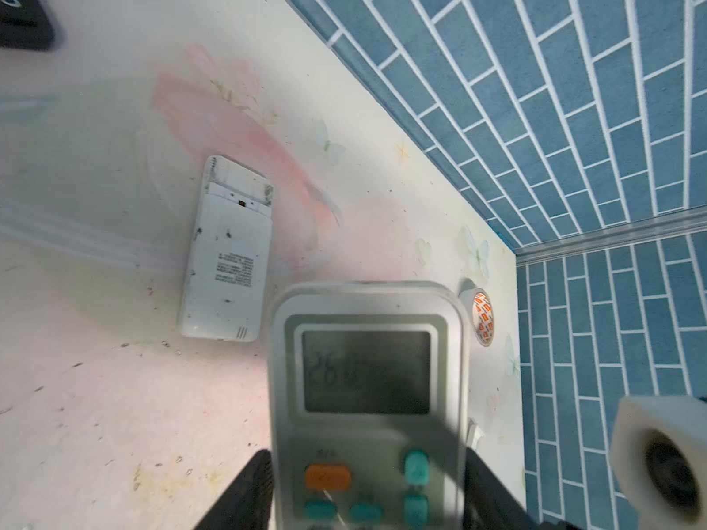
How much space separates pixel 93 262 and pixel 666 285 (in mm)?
861

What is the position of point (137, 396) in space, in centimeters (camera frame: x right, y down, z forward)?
(-13.4, 7.6, 18.2)

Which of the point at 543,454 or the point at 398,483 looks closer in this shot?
the point at 398,483

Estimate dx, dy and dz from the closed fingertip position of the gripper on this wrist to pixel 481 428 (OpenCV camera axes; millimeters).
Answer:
(213, 197, 380)

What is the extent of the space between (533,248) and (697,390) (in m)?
0.38

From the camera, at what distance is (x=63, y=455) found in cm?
15.6

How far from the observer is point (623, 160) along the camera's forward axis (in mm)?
486

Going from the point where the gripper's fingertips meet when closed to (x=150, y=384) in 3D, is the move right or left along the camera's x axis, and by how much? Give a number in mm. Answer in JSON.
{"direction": "left", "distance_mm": 131}

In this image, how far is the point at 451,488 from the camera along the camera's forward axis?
0.07 m

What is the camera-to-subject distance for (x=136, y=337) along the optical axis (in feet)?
0.62

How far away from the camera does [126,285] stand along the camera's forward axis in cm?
19.1

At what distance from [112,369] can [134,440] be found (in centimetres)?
4.2

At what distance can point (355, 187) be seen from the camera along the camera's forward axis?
359 mm

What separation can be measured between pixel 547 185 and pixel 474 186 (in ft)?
0.43

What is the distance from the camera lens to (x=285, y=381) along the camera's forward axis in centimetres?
7.7

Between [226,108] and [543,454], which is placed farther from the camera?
[543,454]

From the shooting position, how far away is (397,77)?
432mm

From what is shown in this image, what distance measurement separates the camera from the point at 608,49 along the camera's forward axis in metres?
0.36

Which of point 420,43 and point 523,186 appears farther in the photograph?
point 523,186

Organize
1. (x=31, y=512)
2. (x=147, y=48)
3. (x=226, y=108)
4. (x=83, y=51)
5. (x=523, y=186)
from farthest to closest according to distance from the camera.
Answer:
(x=523, y=186) > (x=226, y=108) > (x=147, y=48) > (x=83, y=51) > (x=31, y=512)

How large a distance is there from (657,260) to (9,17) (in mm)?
908

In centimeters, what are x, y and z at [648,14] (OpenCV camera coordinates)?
(30.9, -24.3, 32.5)

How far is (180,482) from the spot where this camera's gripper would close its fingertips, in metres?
0.17

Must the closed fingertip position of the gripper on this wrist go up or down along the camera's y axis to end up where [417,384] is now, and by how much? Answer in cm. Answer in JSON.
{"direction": "up", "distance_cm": 2.9}

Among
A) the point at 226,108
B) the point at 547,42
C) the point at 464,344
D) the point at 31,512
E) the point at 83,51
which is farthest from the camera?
the point at 547,42

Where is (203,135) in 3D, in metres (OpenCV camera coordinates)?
(-0.118, -0.094, 0.246)

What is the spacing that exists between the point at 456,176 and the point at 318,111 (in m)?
0.34
